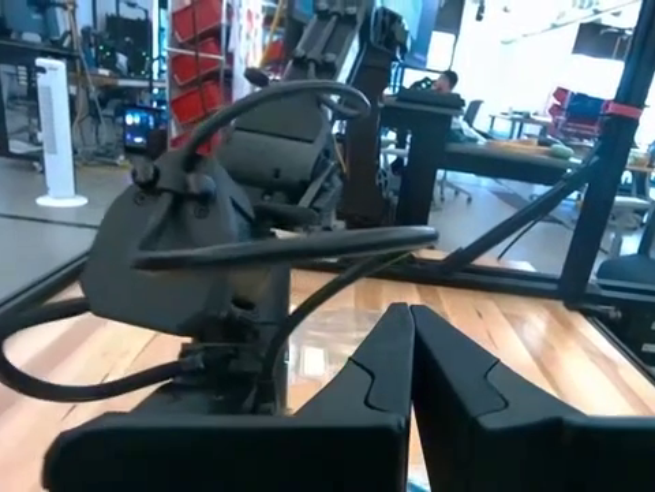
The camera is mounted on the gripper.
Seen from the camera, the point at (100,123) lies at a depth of 3.92 m.
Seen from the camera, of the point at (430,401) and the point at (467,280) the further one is the point at (467,280).
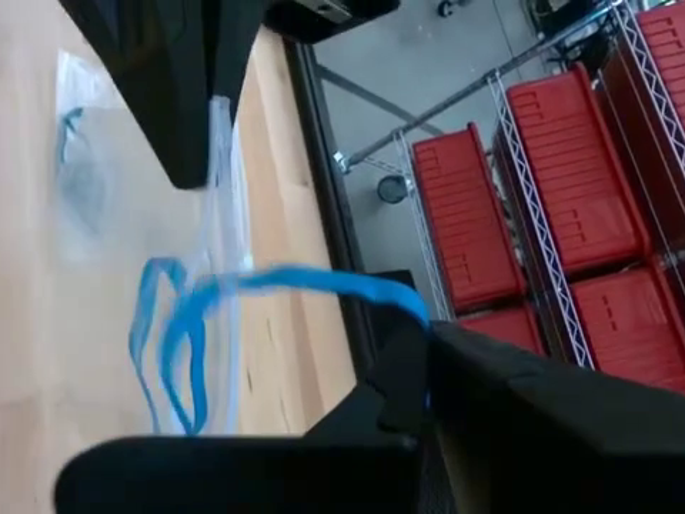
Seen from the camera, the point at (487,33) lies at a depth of 4.14 m.
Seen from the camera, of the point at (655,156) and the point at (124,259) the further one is the point at (655,156).
